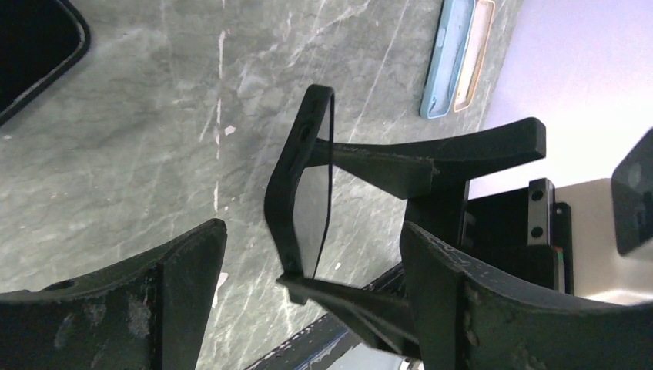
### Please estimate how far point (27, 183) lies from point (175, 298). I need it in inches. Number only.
4.6

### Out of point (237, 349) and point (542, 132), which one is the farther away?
point (237, 349)

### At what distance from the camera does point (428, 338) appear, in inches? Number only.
4.3

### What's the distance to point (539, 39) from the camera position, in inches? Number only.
24.7

